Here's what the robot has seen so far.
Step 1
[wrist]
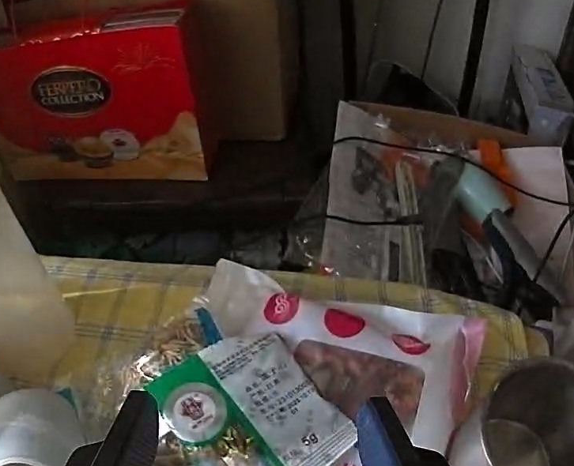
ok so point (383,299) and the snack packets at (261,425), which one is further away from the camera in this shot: Point (383,299).
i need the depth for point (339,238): 20.8 inches.
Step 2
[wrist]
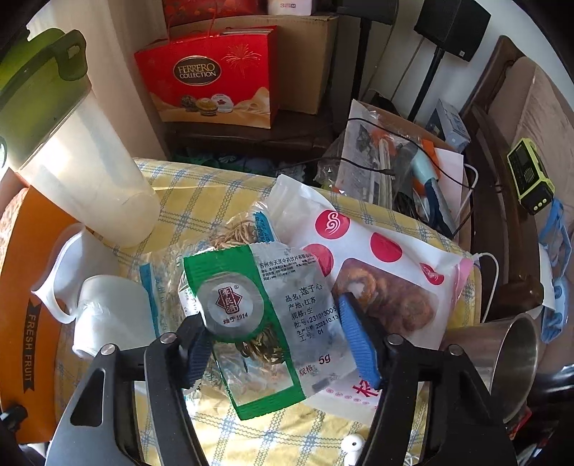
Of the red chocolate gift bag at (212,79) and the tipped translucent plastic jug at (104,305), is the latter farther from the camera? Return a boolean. False
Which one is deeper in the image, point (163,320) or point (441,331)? Point (163,320).
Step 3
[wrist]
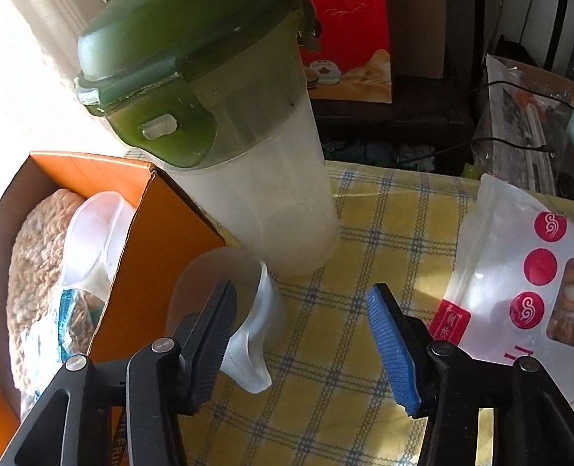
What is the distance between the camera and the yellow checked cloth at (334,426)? 6.0 inches.
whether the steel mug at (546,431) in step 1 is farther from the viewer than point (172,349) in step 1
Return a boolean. False
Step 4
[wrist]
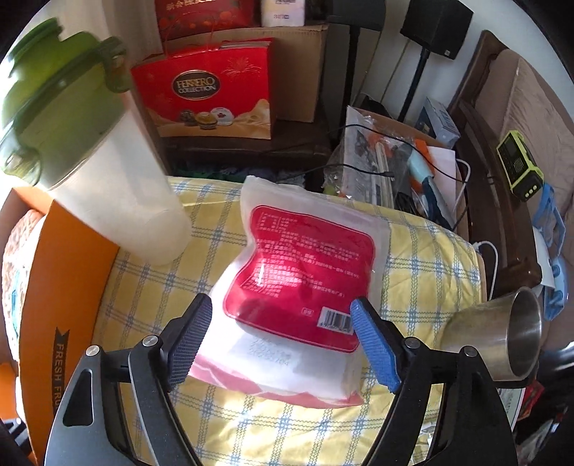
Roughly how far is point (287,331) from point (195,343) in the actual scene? 2.4 inches.
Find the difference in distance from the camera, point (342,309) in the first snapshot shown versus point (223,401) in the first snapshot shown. 1.5 inches.
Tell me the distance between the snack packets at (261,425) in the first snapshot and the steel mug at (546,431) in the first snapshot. 5.8 inches.
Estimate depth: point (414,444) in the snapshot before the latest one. 5.3 inches.
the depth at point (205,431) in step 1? 8.6 inches.
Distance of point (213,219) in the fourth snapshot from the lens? 7.5 inches.
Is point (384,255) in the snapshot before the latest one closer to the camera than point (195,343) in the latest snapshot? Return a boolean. False
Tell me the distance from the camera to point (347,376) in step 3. 6.5 inches.
